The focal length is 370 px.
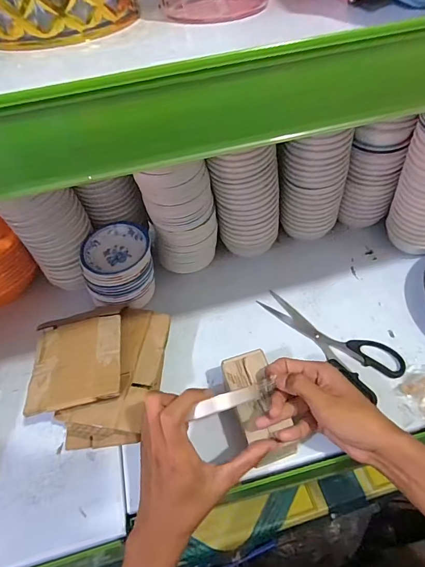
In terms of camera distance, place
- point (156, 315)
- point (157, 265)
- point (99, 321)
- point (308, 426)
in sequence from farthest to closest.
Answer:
point (157, 265)
point (156, 315)
point (99, 321)
point (308, 426)

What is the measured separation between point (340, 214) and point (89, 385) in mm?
436

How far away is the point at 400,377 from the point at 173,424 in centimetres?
29.0

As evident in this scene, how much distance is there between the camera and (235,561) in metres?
0.703

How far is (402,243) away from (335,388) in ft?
0.983

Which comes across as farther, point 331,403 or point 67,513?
point 67,513

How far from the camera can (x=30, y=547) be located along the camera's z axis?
0.355 metres

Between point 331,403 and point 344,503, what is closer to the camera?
point 331,403

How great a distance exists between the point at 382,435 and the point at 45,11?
1.259 feet

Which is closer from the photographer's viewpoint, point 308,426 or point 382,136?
point 308,426

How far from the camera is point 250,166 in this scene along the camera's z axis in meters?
0.443

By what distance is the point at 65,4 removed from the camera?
185mm

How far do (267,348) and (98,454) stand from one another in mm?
236

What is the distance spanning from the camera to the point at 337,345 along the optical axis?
0.464m

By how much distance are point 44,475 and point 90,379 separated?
0.131 m

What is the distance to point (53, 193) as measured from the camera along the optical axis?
0.434m

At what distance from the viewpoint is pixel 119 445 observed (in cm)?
40.8

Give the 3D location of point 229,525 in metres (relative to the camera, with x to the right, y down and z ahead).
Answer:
(0.022, 0.311, 0.470)

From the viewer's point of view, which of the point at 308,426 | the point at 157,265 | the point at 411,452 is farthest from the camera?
the point at 157,265

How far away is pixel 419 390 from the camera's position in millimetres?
415

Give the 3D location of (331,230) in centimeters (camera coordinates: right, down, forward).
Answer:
(19.2, -8.5, 59.0)

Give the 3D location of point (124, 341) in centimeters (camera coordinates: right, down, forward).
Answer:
(-10.2, 6.7, 42.3)

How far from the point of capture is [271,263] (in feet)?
1.940
